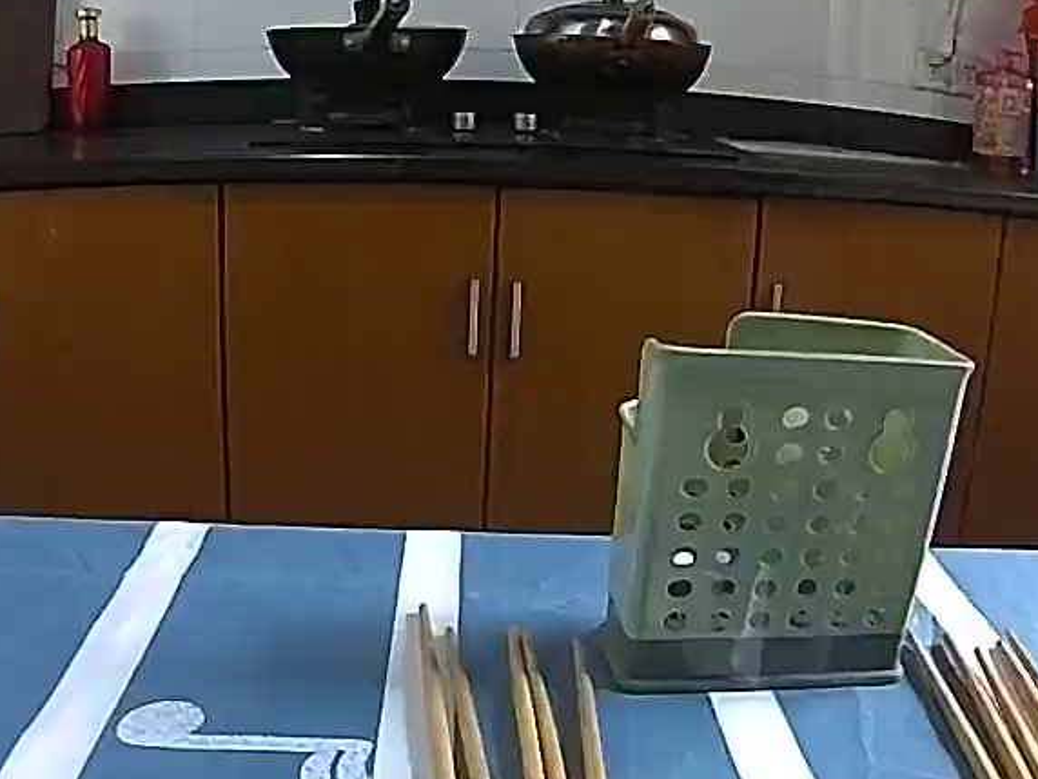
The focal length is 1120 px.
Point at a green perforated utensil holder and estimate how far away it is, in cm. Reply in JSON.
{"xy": [788, 456], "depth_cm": 40.0}
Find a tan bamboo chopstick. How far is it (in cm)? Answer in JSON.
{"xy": [445, 645], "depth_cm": 46.3}
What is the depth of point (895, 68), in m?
1.929
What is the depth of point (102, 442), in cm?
153.3
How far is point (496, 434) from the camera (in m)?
1.570
